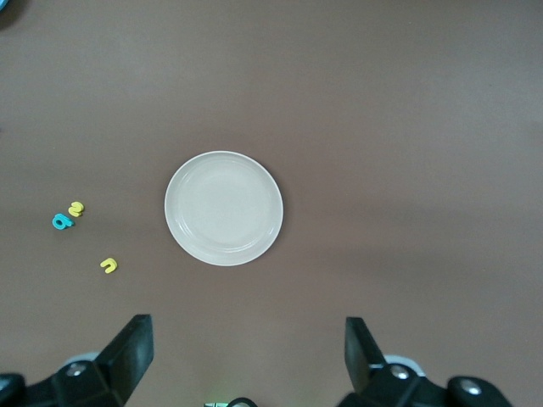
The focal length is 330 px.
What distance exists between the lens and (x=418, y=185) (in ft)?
1.811

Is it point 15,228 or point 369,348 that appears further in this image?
point 15,228

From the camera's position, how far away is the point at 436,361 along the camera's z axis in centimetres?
63.2

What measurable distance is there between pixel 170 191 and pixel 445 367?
61.7 centimetres

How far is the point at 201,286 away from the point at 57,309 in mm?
295

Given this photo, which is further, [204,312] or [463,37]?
[204,312]

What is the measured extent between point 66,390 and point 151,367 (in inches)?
25.84

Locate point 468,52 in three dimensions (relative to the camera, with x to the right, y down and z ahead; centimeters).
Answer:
(30.0, -23.4, 50.0)

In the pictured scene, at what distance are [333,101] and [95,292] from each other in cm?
56.0

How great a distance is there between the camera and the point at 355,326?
0.134 meters

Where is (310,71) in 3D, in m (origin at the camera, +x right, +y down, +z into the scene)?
(0.057, -0.209, 0.514)

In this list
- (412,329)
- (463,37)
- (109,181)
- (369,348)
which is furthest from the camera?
(412,329)

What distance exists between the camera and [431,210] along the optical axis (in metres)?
0.562

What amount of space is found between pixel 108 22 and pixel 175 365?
63.0 centimetres

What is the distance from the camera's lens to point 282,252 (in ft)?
1.935

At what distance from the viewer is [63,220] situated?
58.2 centimetres

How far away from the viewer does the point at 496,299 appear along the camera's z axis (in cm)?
59.8

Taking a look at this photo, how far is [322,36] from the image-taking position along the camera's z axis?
50.1cm

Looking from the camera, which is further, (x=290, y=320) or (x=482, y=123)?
(x=290, y=320)

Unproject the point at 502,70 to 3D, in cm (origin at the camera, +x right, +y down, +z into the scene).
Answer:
(35.5, -20.8, 50.4)

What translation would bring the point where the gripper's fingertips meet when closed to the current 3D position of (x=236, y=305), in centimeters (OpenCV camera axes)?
(-6.0, 13.1, 45.6)

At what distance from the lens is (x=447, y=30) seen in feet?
1.619

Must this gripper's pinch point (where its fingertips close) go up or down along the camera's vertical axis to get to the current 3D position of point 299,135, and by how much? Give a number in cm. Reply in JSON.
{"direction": "up", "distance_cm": 17.4}

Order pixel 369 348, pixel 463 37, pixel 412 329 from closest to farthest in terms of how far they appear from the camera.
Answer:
1. pixel 369 348
2. pixel 463 37
3. pixel 412 329

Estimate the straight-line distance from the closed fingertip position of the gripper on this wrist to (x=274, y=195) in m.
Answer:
0.388

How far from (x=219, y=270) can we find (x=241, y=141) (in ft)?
0.785

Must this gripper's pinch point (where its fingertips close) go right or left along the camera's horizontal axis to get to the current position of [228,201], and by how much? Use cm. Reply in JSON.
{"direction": "left", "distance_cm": 6.6}
